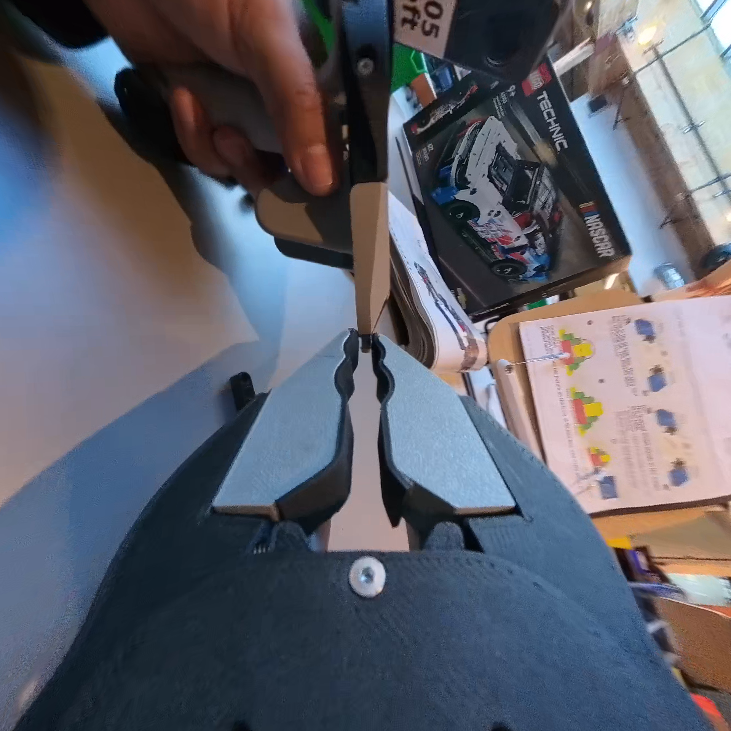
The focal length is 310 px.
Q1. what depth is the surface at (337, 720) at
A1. 1.4 in

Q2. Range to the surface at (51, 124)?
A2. 5.0 in

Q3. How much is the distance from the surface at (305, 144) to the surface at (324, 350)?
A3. 3.2 in

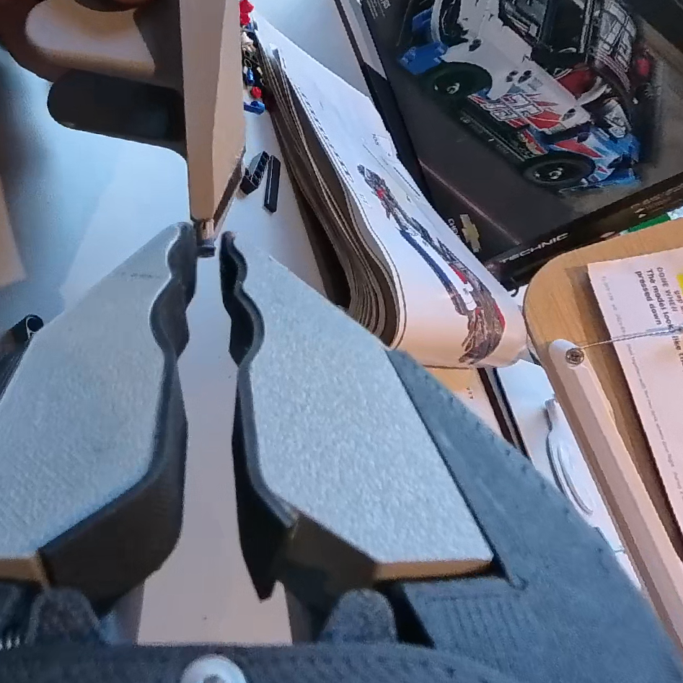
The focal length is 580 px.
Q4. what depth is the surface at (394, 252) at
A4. 13.7 in

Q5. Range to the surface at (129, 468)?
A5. 2.8 in

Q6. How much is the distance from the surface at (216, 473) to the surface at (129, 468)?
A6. 6.4 in

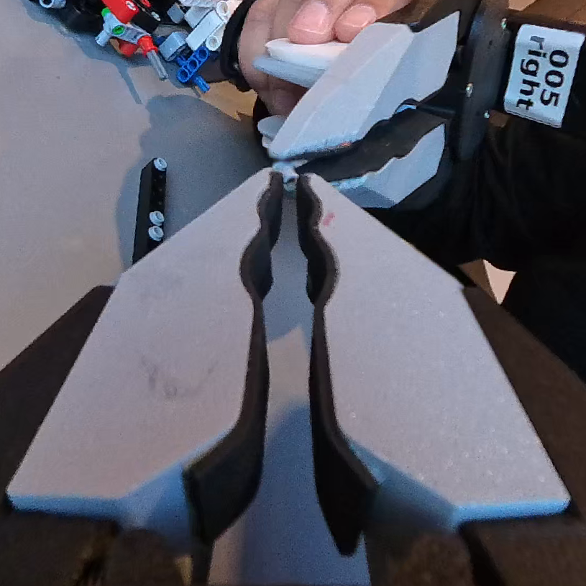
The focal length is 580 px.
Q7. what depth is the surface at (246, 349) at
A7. 3.3 in

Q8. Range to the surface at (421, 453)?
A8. 2.8 in

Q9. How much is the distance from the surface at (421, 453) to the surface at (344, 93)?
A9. 4.5 in

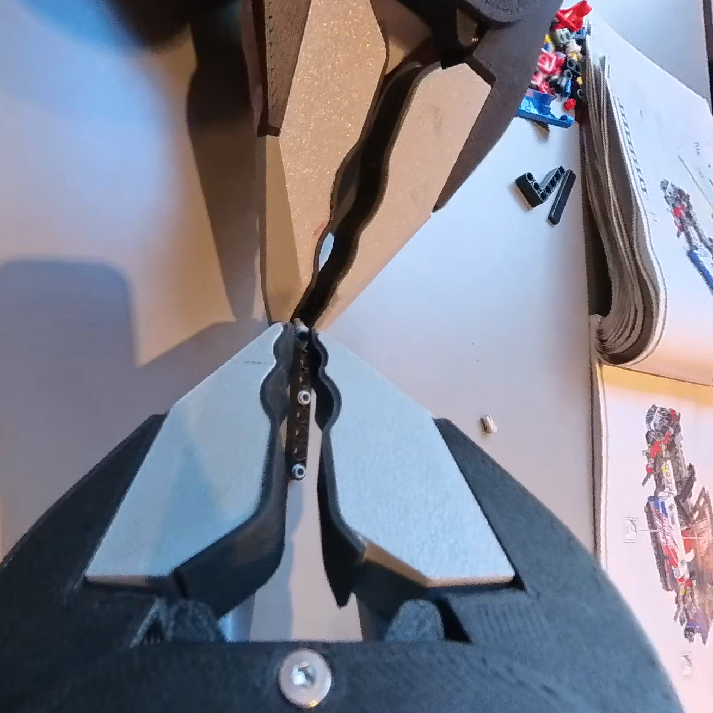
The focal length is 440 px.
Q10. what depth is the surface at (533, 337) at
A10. 11.6 in

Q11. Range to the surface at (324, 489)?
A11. 3.3 in

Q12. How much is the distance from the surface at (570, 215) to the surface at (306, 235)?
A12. 10.4 in

